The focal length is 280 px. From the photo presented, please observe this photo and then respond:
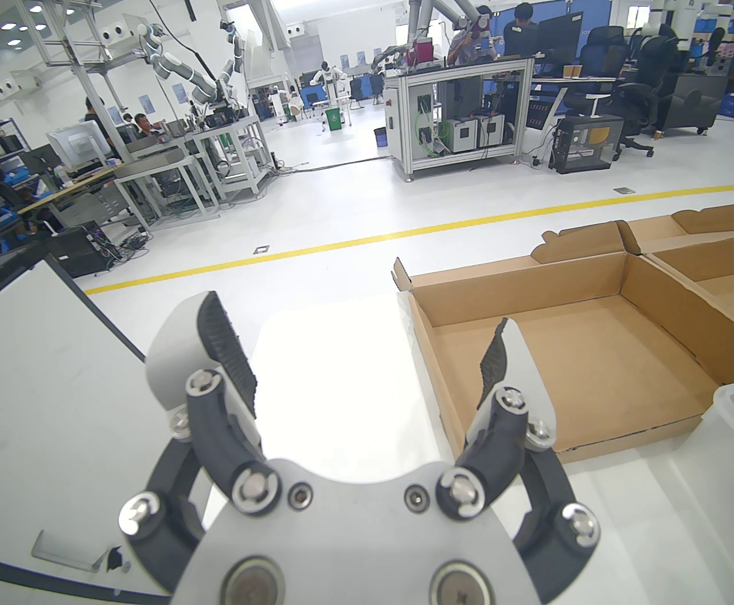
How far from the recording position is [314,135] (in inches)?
216.41

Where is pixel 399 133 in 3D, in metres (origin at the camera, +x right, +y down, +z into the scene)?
(0.426, -1.801, 2.800)

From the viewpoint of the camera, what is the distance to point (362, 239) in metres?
2.153

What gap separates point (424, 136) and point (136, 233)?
3.475 meters

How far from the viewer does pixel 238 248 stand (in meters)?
2.441

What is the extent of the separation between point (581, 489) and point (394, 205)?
2.531 meters

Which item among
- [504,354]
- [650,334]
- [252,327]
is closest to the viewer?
[504,354]

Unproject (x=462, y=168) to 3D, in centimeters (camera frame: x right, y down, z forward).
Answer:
(112.8, -150.0, 292.6)

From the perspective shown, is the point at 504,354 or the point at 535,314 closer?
the point at 504,354

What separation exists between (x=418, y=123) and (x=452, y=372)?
10.062 ft

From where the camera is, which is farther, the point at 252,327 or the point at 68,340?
the point at 252,327

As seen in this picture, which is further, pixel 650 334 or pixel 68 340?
pixel 68 340

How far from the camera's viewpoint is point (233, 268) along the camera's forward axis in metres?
2.156

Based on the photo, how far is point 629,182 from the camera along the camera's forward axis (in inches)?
83.97

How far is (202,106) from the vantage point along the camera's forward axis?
3338mm

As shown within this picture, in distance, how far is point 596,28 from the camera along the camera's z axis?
2469 millimetres

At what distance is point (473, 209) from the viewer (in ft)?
7.195

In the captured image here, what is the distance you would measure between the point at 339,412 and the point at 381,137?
450.5 cm

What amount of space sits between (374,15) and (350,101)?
1.553 metres

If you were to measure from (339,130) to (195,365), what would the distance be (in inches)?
254.77

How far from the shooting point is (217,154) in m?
3.500

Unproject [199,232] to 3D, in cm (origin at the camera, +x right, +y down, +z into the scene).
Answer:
(-171.0, -80.0, 290.6)

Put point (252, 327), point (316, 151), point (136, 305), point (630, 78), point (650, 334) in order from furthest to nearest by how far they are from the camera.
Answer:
1. point (316, 151)
2. point (630, 78)
3. point (136, 305)
4. point (252, 327)
5. point (650, 334)
